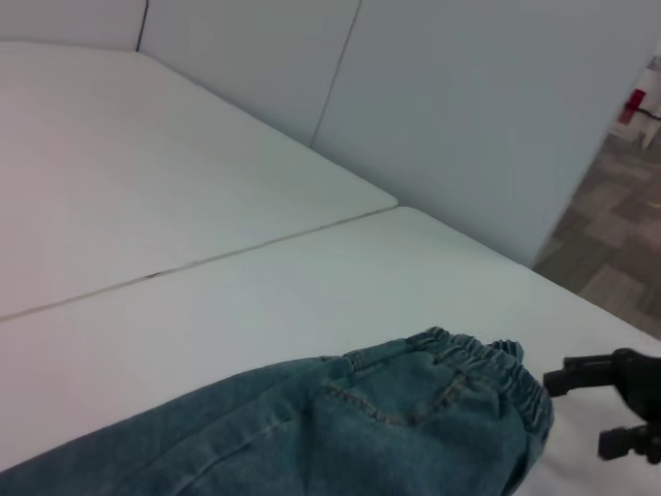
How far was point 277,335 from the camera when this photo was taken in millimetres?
507

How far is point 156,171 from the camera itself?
71.2cm

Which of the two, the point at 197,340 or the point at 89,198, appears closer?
the point at 197,340

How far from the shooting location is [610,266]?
2.942 metres

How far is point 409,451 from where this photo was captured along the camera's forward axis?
1.300ft

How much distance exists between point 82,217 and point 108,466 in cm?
29.3

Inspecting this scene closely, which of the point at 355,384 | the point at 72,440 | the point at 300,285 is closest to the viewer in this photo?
the point at 72,440

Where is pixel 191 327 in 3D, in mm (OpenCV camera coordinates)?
(-100, 58, 479)

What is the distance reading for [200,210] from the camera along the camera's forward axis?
66.2cm

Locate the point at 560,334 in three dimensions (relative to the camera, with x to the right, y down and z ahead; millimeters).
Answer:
(256, 90, 685)

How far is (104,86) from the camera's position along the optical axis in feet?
3.002

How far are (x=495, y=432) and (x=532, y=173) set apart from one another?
1.621ft

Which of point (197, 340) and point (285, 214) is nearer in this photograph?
point (197, 340)

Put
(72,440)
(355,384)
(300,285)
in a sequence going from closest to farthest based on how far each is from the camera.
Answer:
1. (72,440)
2. (355,384)
3. (300,285)

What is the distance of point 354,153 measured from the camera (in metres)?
0.959

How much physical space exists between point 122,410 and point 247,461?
84mm

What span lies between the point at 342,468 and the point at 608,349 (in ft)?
1.435

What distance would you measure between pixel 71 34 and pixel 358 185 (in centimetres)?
53.0

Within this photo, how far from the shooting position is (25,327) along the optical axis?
0.418m

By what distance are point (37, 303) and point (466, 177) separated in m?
0.602

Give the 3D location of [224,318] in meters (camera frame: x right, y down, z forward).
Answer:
(-0.079, 0.054, 0.503)

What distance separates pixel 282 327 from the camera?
20.47 inches

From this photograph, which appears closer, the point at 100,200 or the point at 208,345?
the point at 208,345
